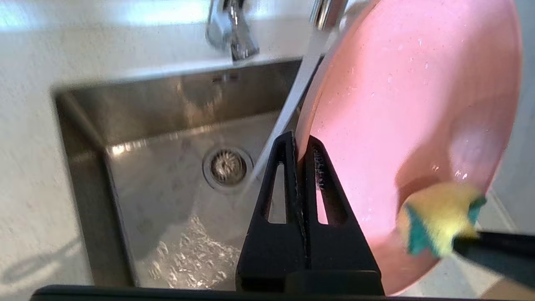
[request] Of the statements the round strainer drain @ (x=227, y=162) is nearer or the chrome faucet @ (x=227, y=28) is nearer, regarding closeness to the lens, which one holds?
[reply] the chrome faucet is nearer
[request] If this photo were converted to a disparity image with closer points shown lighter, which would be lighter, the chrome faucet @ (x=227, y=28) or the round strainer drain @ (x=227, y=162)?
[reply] the chrome faucet
